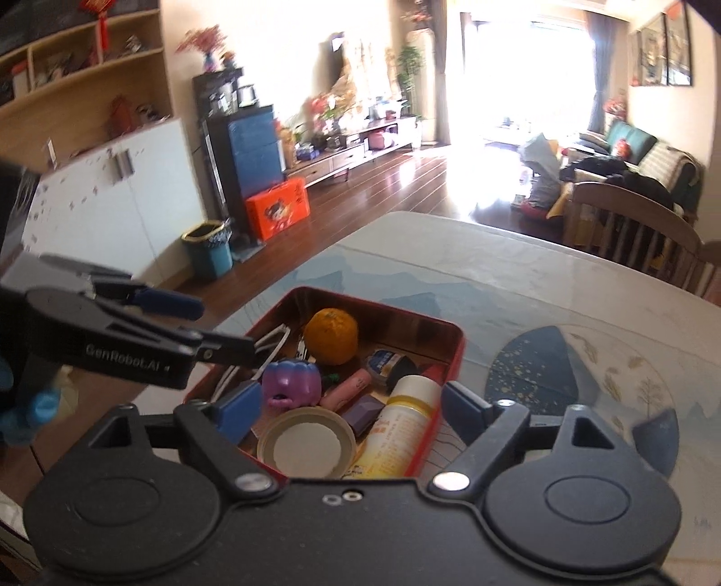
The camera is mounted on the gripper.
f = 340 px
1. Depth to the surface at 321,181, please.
Approx. 309.9 cm.
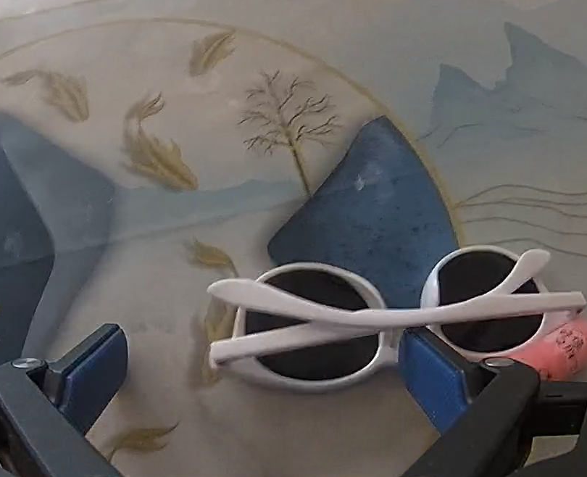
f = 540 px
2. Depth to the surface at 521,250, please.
Approx. 19.6 cm.
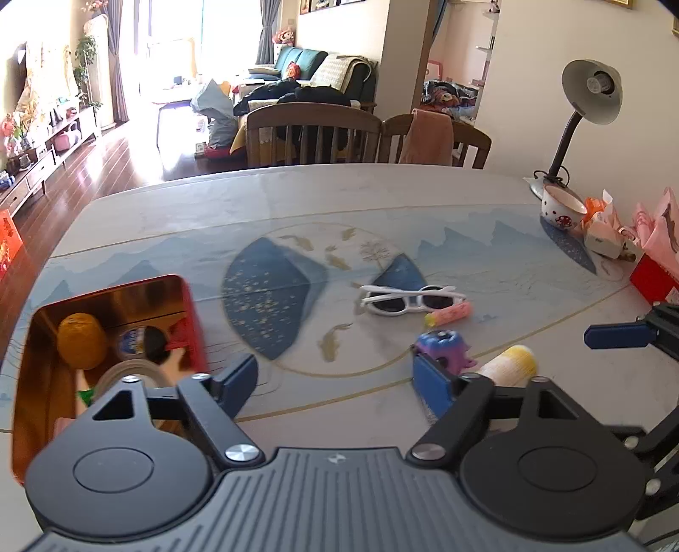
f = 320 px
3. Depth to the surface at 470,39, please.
Approx. 321.2 cm.
